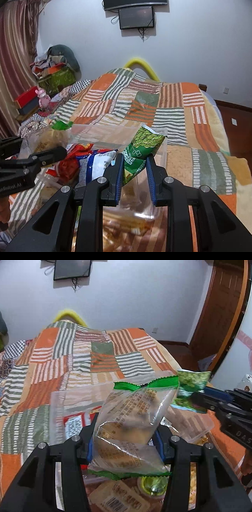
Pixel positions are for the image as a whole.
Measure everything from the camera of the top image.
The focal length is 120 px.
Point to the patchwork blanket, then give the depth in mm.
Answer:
(175,116), 455 mm

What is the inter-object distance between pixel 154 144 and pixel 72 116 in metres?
0.567

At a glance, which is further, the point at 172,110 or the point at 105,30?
the point at 105,30

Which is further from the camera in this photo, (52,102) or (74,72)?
(74,72)

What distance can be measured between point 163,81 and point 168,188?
157.2 cm

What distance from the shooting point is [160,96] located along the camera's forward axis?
1.860ft

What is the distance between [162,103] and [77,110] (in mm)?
430

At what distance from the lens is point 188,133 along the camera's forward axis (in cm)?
35.5

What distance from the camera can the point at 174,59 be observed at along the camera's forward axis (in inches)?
47.08

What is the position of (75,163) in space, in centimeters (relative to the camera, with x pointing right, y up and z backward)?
(-10.0, -7.2, -21.2)

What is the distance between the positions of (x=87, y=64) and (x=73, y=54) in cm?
27.5

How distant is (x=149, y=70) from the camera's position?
1.372 meters

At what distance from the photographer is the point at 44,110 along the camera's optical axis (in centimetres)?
93.3

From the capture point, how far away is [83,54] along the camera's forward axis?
142.4 cm

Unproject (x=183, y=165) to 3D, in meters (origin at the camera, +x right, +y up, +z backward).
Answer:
(0.114, -0.078, -0.213)

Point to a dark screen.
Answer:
(136, 17)

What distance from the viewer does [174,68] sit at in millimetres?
1275

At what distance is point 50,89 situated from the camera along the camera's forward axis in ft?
4.574

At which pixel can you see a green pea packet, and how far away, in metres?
(142, 149), 0.109 metres

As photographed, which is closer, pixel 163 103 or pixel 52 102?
pixel 163 103
